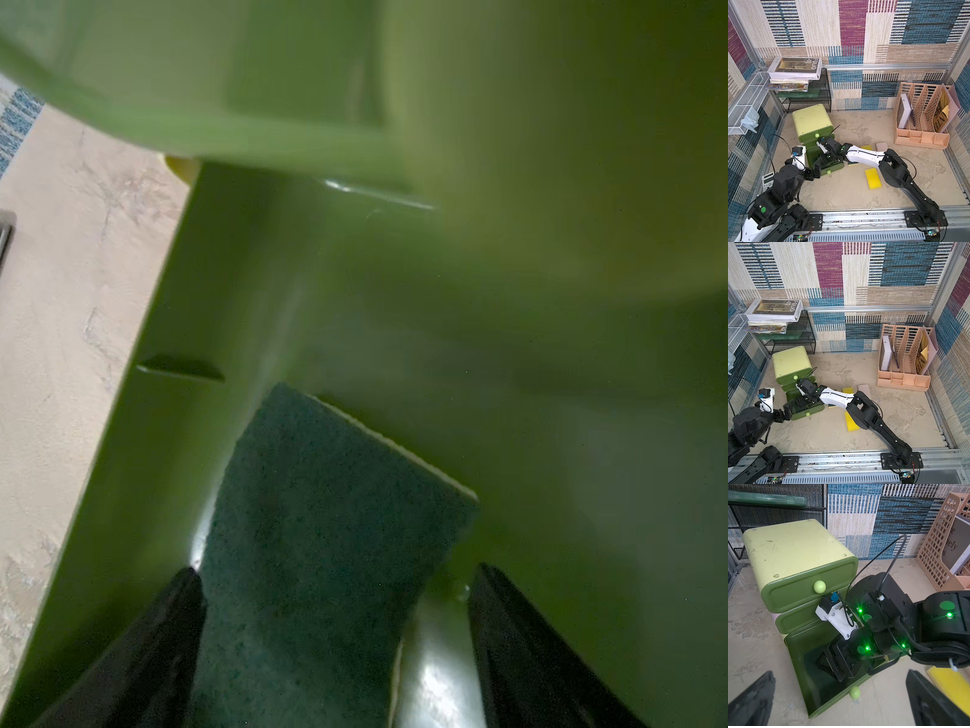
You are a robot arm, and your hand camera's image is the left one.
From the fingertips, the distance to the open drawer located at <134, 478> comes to 3.0 in.
